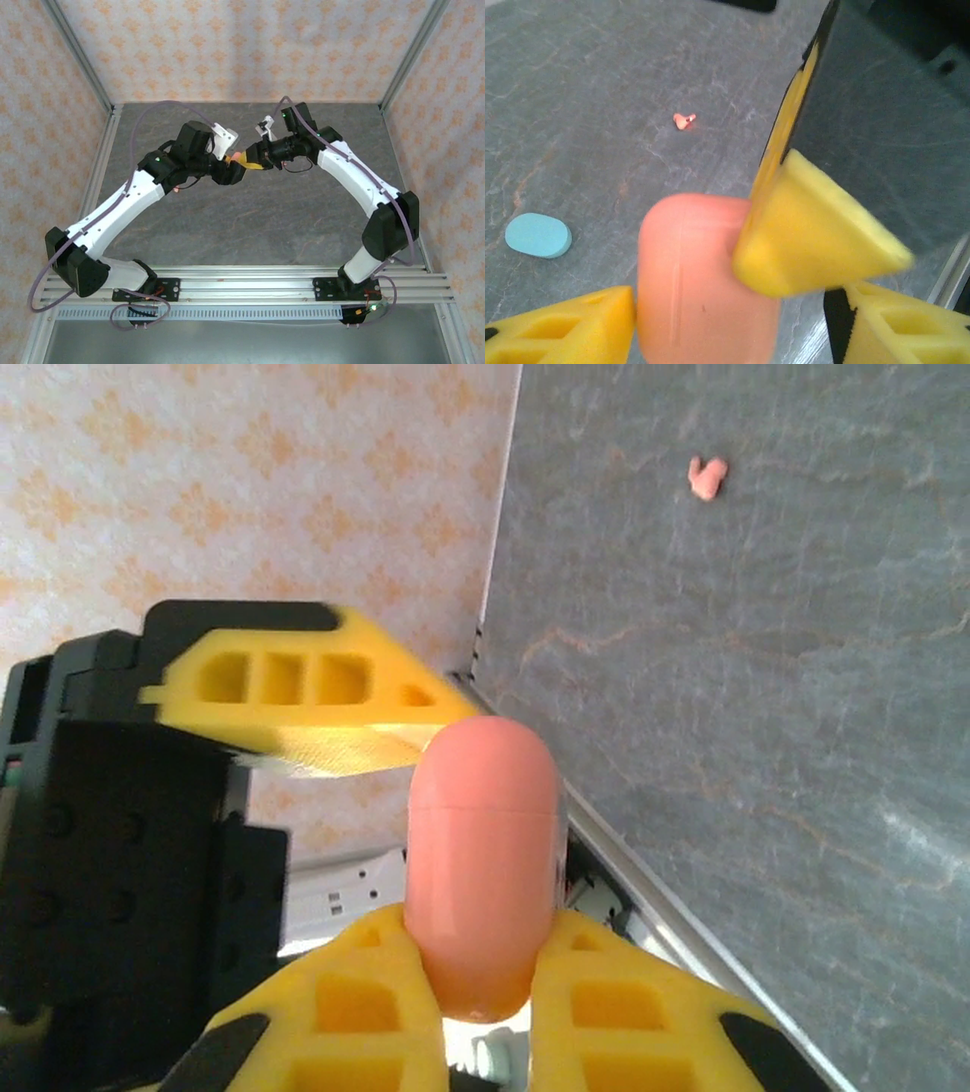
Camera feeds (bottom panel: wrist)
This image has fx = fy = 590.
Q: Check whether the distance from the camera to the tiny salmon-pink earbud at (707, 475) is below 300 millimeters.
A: Nope
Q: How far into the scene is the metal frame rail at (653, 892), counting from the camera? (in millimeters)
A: About 449 millimeters
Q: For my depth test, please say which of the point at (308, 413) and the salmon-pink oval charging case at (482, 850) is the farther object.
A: The point at (308, 413)
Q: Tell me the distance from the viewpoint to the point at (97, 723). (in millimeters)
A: About 113 millimeters
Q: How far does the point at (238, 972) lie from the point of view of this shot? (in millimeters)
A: About 143 millimeters
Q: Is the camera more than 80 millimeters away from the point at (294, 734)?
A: Yep
